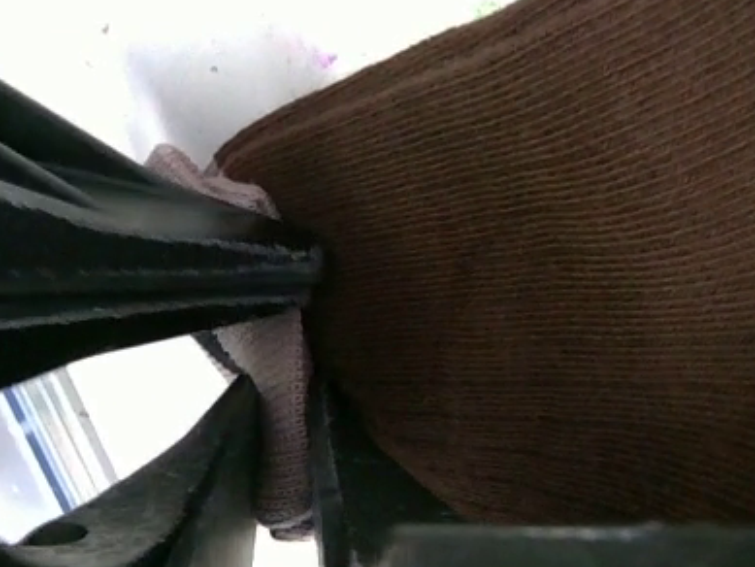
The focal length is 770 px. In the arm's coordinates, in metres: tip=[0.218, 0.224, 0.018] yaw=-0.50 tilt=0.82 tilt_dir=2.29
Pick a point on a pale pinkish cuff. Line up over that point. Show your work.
Pale pinkish cuff: at (284, 420)
Where the gripper would land: (303, 381)
Error right in the picture: about 0.012 m (measured parallel to the ground, though from here the point appears left of the landing spot)
Error up in the picture: about 0.008 m (measured parallel to the ground, though from here the point appears below the landing spot)
Picture right, in the arm's axes = (cos(yaw), sin(yaw)) = (cos(-0.50), sin(-0.50)) = (0.878, -0.479)
Picture up, in the arm's axes = (-sin(yaw), cos(yaw)) = (0.479, 0.878)
Move = error right * picture right + error up * picture up = 0.012 * (0.878, -0.479) + 0.008 * (0.479, 0.878) = (0.014, 0.001) m
New position = tip + move = (0.218, 0.224) + (0.014, 0.001) = (0.232, 0.225) m
Length of the move = sqrt(0.014^2 + 0.001^2) = 0.014 m
Already lined up (within 0.02 m)? 0.014 < 0.02, so yes
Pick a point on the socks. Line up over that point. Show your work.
Socks: at (590, 265)
Where the gripper would land: (303, 381)
Error right in the picture: about 0.052 m
Error up in the picture: about 0.051 m
Picture right, in the arm's axes = (cos(yaw), sin(yaw)) = (cos(-0.50), sin(-0.50)) = (0.878, -0.479)
Picture up, in the arm's axes = (-sin(yaw), cos(yaw)) = (0.479, 0.878)
Move = error right * picture right + error up * picture up = 0.052 * (0.878, -0.479) + 0.051 * (0.479, 0.878) = (0.070, 0.020) m
New position = tip + move = (0.218, 0.224) + (0.070, 0.020) = (0.288, 0.244) m
Length of the move = sqrt(0.070^2 + 0.020^2) = 0.073 m
Already lined up (within 0.02 m)? 0.073 >= 0.02, so no
